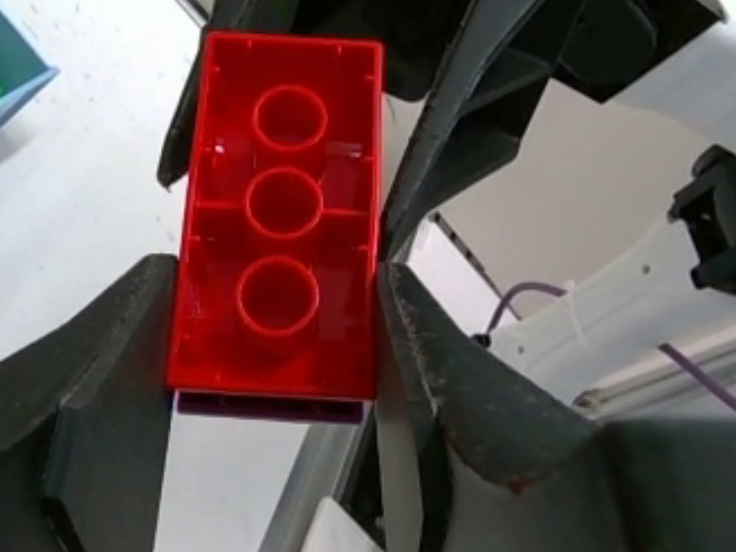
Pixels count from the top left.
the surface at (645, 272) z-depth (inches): 22
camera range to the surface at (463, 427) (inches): 3
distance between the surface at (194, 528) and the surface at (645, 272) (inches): 13
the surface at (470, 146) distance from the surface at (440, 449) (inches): 6
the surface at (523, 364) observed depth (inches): 25
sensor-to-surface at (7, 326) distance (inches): 21
